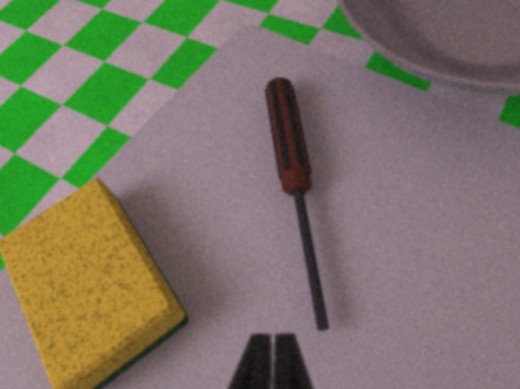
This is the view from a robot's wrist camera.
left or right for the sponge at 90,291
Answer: left
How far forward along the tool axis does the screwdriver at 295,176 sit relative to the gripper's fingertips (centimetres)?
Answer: 15.5 cm
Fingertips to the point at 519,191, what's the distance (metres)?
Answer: 0.190 m
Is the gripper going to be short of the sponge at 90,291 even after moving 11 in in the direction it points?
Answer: no
